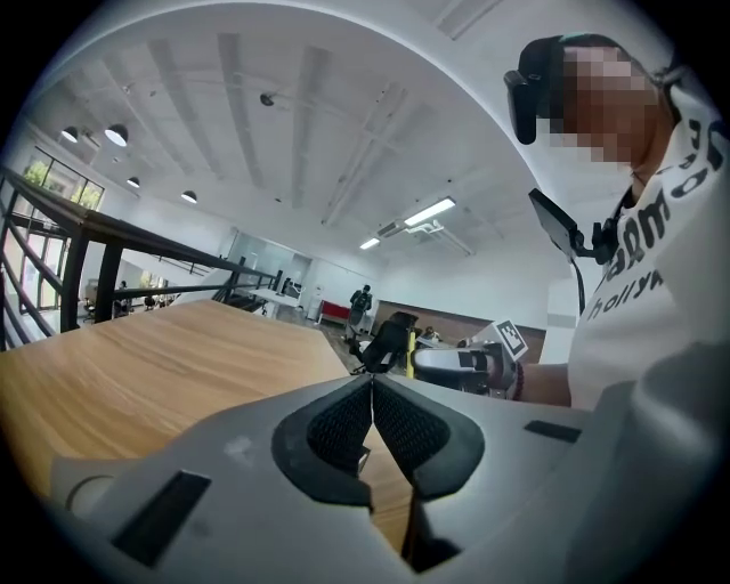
true distance the spot at pixel (472, 311) to the spot at pixel (427, 288) - 1.48 metres.
the spot at pixel (452, 305) to the spot at pixel (281, 228) dist - 5.77 metres.
direct distance the spot at pixel (315, 203)–the spot at pixel (505, 155) - 4.90 metres.
farther from viewpoint the spot at pixel (505, 155) vs the spot at pixel (472, 311) - The spot at pixel (472, 311).
deeper object, the spot at pixel (452, 305) vs the spot at pixel (427, 288) - The spot at pixel (427, 288).
closer to viewer the spot at pixel (281, 228) vs the spot at pixel (272, 355) - The spot at pixel (272, 355).
the spot at pixel (315, 203) distance from viewpoint - 4.87 metres.
